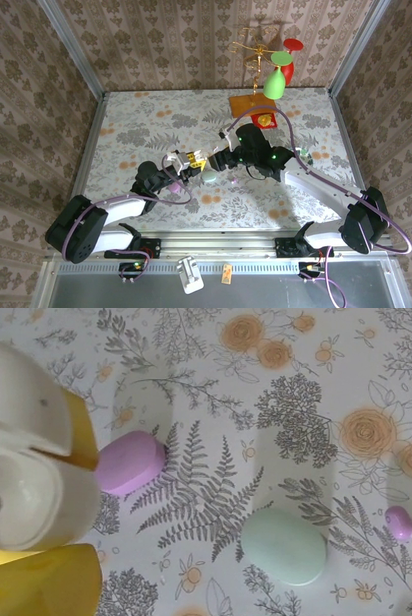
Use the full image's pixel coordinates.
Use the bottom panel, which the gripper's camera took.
### Does the mint case near <283, 545> stretch wider than 1.8 inches?
[a] Yes
[b] No
a

